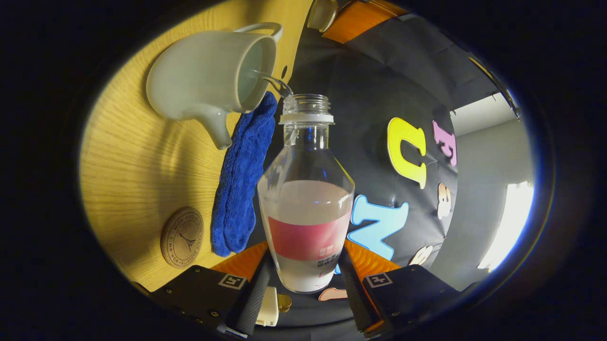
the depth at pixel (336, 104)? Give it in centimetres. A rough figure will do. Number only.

53

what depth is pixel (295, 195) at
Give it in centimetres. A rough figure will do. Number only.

7

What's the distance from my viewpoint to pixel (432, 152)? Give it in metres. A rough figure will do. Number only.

0.61

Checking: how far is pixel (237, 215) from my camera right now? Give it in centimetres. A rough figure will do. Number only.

23

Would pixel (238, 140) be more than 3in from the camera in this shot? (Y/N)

Y

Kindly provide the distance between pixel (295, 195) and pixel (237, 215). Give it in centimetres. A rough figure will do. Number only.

20

